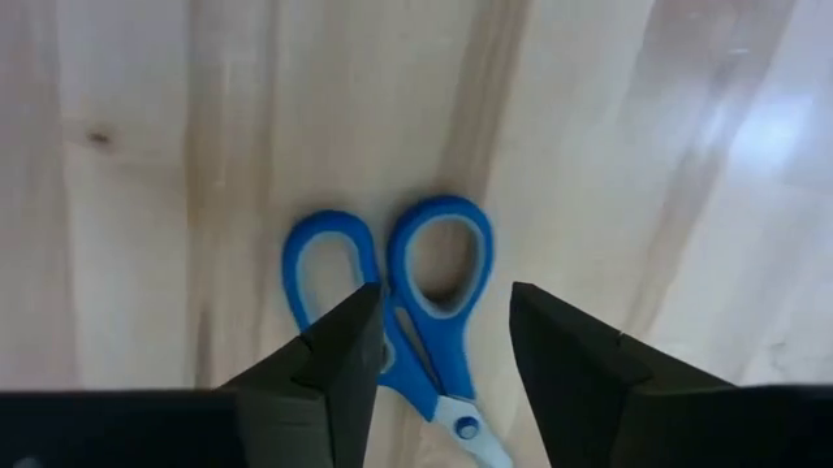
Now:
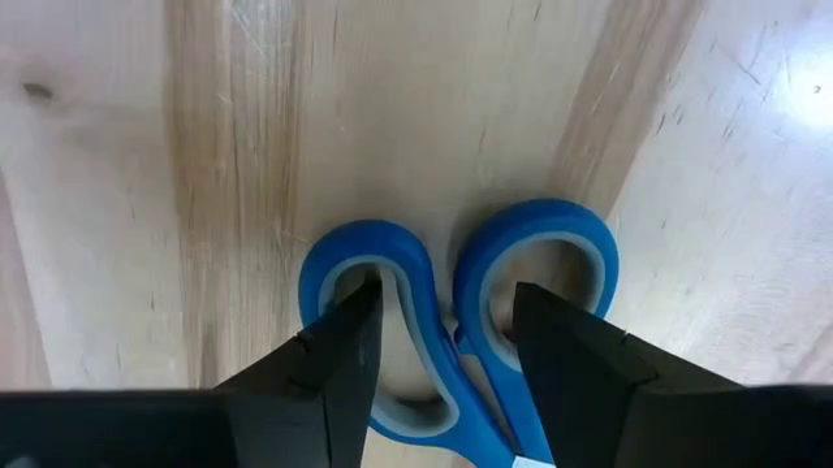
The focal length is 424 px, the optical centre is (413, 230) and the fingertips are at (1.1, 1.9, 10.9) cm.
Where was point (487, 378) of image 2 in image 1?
[413, 326]
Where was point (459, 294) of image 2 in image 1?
[394, 259]
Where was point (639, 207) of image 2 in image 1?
[502, 192]
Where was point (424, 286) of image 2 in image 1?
[368, 256]
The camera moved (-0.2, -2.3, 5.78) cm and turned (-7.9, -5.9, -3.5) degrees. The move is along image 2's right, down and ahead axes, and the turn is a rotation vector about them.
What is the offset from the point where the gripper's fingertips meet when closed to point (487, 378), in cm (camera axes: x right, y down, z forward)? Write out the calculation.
In image 1: (413, 326)
Lens distortion: small
With the camera's turn undone = (413, 326) rotated by (7.9, 5.9, 3.5) degrees = (452, 267)
Parallax in y = 267 - 378 = -111 px
Pixels from centre = 267 - 230 = 37 px
Depth = (focal length * move down - pixels from centre * move ahead) / parallax = (424 * (-2.3) - 37 * 5.78) / (-111) = (-975.2 - 213.86) / (-111) = -1189.06 / (-111) = 10.7 cm
Right of the camera = (x - centre x) * depth / focal length = (487 - 413) * 10.7 / 424 = 1.9 cm
Down from the camera = (y - centre y) * depth / focal length = (378 - 230) * 10.7 / 424 = 3.7 cm
Offset = (right, down, depth) - fingertips = (1.9, 3.7, 10.7) - (1.1, 1.9, 10.9) = (0.8, 1.8, -0.2) cm
Between the fingers? maybe
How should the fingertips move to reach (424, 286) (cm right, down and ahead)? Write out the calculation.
In image 1: (368, 256)
Lens distortion: small
With the camera's turn undone = (368, 256) rotated by (7.9, 5.9, 3.5) degrees = (412, 196)
Parallax in y = 196 - 286 = -90 px
Pixels from centre = 196 - 230 = -34 px
Depth = (focal length * move down - pixels from centre * move ahead) / parallax = (424 * (-2.3) - (-34) * 5.78) / (-90) = (-975.2 - (-196.52)) / (-90) = -778.68 / (-90) = 8.7 cm
Right of the camera = (x - centre x) * depth / focal length = (424 - 413) * 8.7 / 424 = 0.2 cm
Down from the camera = (y - centre y) * depth / focal length = (286 - 230) * 8.7 / 424 = 1.1 cm
Offset = (right, down, depth) - fingertips = (0.2, 1.1, 8.7) - (1.1, 1.9, 10.9) = (-0.9, -0.8, -2.2) cm
Between the fingers? maybe
